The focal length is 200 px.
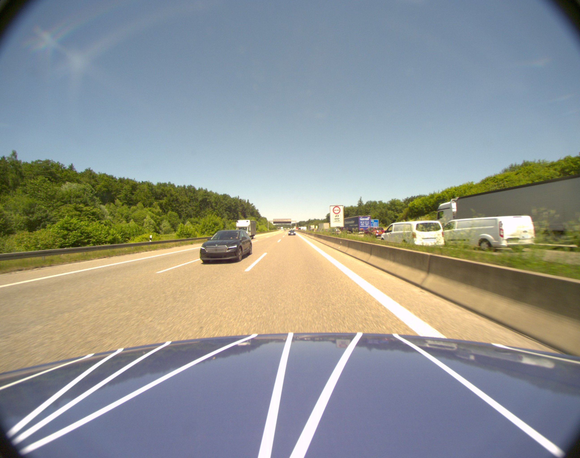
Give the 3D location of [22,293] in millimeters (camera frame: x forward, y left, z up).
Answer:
(6035, 7965, -1856)

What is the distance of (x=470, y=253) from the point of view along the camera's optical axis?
4456 mm

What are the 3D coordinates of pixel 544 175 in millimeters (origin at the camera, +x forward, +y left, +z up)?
(23939, -29723, 6535)

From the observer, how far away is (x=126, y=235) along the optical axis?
29.6 m

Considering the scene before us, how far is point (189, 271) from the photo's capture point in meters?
8.64

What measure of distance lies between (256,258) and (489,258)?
9.84 meters

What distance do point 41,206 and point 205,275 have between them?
4722cm

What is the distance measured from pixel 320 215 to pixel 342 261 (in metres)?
9.63

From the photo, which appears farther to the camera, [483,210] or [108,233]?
[108,233]

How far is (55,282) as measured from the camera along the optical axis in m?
7.41

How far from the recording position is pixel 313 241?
86.2 feet

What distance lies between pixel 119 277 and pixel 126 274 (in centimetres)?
68

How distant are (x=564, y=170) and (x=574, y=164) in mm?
920

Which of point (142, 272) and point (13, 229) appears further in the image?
point (13, 229)

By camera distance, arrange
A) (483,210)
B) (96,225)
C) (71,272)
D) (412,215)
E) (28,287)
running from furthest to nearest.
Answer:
(412,215) > (96,225) > (483,210) > (71,272) > (28,287)

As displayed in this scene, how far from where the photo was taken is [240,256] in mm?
10232

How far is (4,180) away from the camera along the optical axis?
69957 mm

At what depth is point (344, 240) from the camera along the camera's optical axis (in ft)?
45.5

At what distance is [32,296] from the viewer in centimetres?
577

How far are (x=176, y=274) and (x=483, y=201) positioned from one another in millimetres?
21052

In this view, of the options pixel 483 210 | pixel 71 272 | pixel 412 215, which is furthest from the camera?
pixel 412 215

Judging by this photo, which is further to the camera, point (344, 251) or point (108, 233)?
point (108, 233)

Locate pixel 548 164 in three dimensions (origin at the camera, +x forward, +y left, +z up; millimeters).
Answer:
(25291, -31968, 8333)
